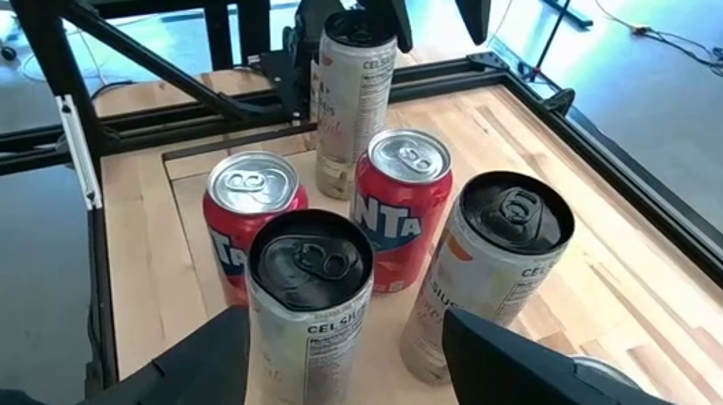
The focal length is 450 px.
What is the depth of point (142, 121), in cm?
71.1
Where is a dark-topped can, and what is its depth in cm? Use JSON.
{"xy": [309, 258], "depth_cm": 19.1}
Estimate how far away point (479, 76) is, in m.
0.838
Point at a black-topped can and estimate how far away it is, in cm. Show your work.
Pixel: (507, 232)
Endpoints: (435, 257), (526, 302)
Size in the image = sqrt((526 - 435)**2 + (302 - 257)**2) = 102 px
Real size ~ 5.1 cm
Depth = focal length * real size / size in the image = 450 * 5.1 / 102 = 22.5 cm
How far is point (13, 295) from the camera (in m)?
1.506
